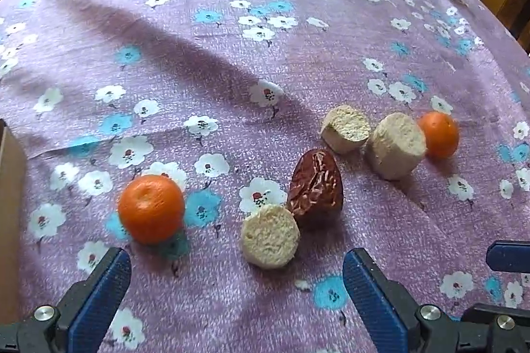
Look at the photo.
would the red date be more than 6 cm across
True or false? False.
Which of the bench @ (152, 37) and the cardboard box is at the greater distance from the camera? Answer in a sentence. The bench is farther.
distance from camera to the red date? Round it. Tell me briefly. About 14 cm.
